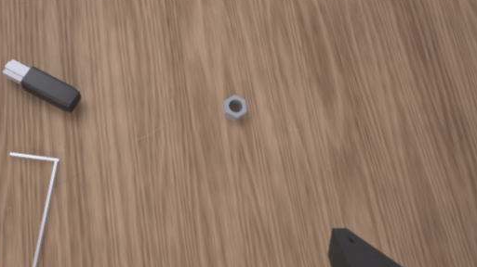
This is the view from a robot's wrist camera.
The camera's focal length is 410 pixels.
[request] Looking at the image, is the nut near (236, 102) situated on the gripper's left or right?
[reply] From what I can see, right.
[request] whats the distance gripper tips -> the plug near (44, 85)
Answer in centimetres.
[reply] Close to 20.1 cm.
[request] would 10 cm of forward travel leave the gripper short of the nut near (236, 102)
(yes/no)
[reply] yes
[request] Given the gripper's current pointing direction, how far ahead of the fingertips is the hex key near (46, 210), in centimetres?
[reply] It's 12.1 cm.
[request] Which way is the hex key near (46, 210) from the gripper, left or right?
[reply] My answer: left.
